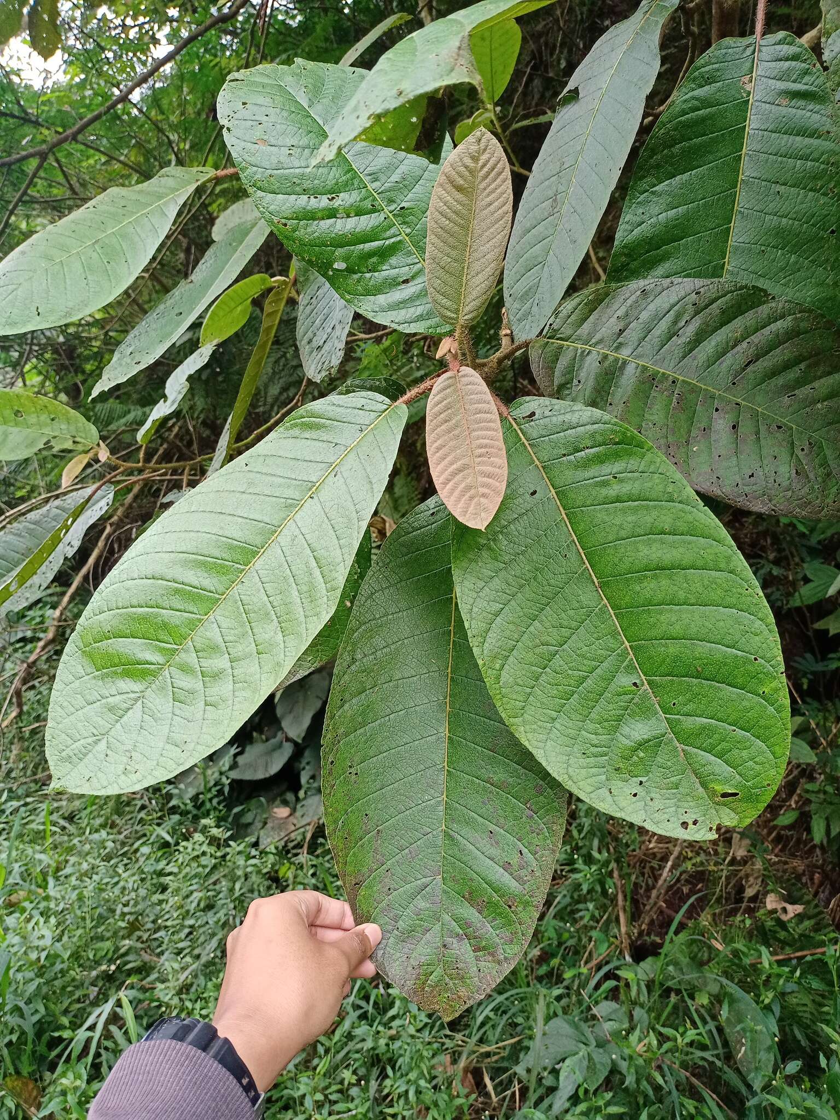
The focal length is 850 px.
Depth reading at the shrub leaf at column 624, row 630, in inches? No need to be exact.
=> 17 in.
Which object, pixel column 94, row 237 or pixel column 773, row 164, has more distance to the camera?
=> Pixel column 94, row 237.
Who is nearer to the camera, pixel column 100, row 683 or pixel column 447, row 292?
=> Pixel column 100, row 683.
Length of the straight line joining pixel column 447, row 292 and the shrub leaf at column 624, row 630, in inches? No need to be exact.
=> 9 in.
